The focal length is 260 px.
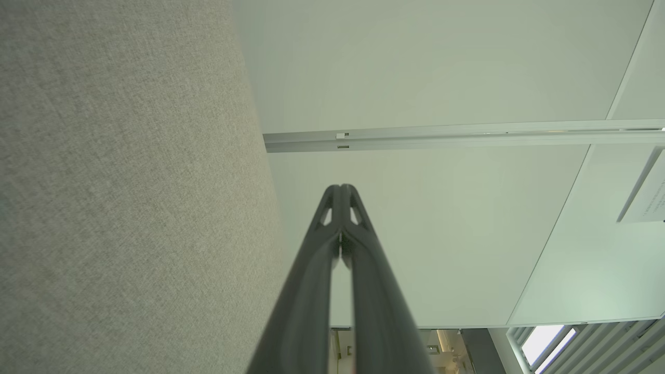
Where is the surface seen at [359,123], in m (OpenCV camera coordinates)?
(0.070, -0.148, 0.672)

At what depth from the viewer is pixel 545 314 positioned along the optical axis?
3.381ft

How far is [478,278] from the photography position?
94.8 cm

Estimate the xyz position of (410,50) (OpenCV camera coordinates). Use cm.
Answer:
(17.2, -28.8, 56.0)

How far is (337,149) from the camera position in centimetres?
71.6

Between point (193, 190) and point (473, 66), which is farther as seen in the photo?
point (473, 66)

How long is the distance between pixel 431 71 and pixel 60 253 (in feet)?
2.141

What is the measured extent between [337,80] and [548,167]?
2.090 feet

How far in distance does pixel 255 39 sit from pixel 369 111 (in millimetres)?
322

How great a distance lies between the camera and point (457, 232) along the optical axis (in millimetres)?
839

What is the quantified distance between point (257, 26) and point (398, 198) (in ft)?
1.951

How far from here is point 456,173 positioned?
73.0 centimetres

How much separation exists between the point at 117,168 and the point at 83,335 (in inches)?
3.55

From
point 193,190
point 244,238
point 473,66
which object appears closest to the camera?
point 193,190

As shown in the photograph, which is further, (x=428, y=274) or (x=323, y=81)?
(x=428, y=274)

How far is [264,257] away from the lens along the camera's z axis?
37.8 cm

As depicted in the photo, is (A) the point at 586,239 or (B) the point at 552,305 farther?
(B) the point at 552,305

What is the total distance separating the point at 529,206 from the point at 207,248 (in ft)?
2.968

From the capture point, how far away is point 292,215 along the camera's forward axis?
86.3cm

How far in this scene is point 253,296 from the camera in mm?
333

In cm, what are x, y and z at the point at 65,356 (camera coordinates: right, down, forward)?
(-13.0, 8.6, 11.2)

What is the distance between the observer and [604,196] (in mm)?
738

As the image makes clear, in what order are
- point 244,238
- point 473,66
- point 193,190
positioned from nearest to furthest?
1. point 193,190
2. point 244,238
3. point 473,66
